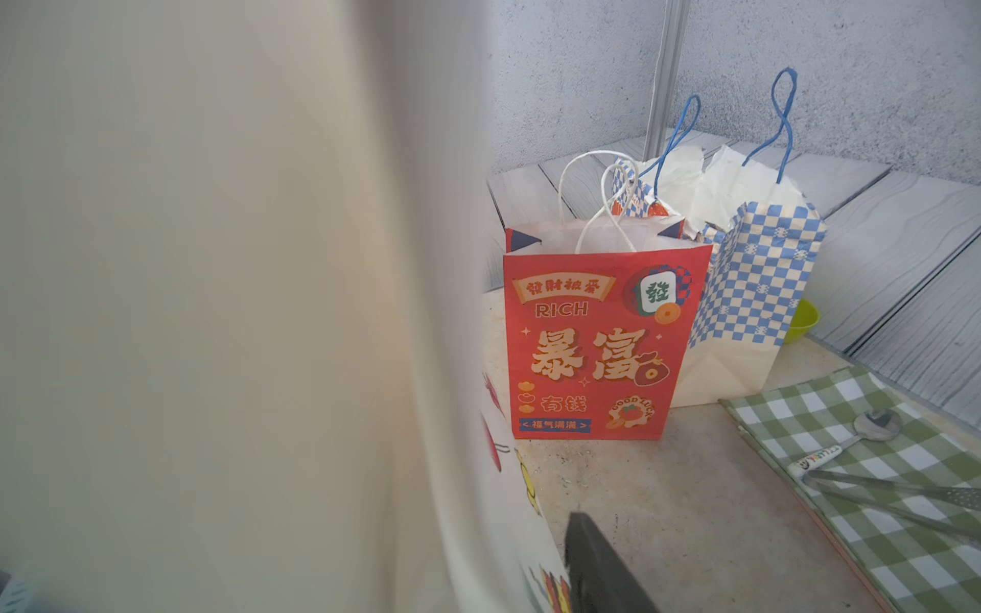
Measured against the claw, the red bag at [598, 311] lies right.
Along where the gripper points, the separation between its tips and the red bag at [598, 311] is 0.281 m.
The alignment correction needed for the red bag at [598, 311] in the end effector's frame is 0.121 m right and 0.067 m down.
